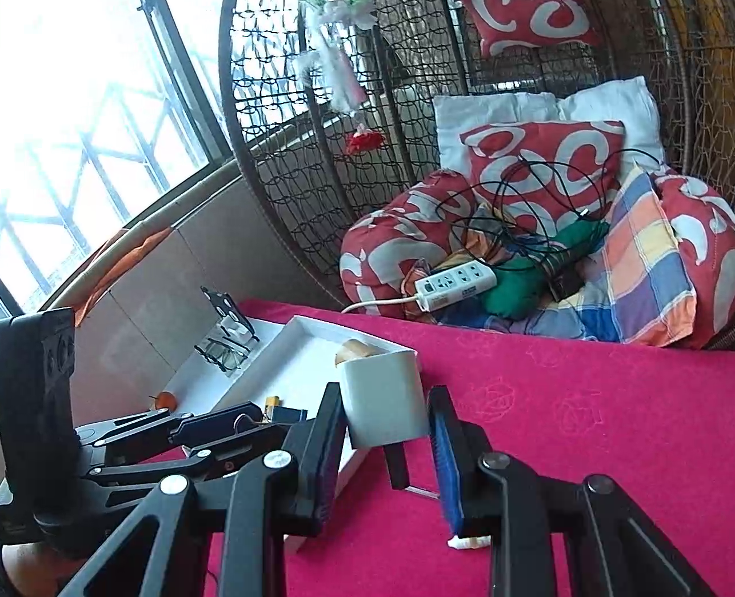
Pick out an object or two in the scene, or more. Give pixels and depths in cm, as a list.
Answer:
- white rectangular box (384, 392): 10.2 cm

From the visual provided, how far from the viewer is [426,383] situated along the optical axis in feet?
1.481

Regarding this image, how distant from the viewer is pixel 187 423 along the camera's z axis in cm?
18.2

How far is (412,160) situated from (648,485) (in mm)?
832

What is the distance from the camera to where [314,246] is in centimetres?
67.9

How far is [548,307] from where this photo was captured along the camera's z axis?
51.4 cm

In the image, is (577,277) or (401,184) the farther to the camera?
(401,184)

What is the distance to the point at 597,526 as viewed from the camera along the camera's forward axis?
4.7 cm

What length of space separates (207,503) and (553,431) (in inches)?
14.62

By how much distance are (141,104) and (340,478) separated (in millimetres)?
983

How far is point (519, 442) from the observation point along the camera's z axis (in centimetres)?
33.8

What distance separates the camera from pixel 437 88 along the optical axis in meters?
0.803

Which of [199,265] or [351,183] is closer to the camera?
[199,265]

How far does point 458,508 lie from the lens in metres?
0.065

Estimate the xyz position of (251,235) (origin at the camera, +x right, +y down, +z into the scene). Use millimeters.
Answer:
(-276, -148, 796)

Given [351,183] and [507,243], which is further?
[351,183]

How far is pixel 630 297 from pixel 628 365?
113mm

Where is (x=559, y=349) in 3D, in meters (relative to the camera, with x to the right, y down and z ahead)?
(0.247, 0.066, 0.405)
